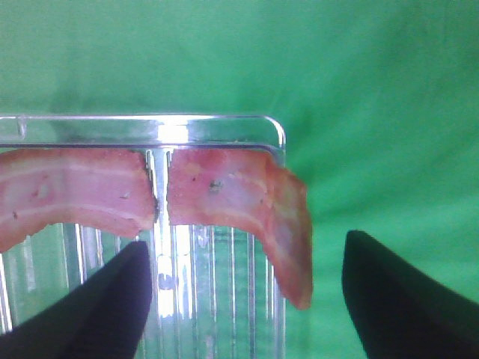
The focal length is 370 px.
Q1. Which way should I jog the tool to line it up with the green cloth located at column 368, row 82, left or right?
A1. For the green cloth located at column 368, row 82, it's right.

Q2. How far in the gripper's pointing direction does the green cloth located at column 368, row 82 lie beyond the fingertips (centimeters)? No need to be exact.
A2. 9 cm in the pointing direction.

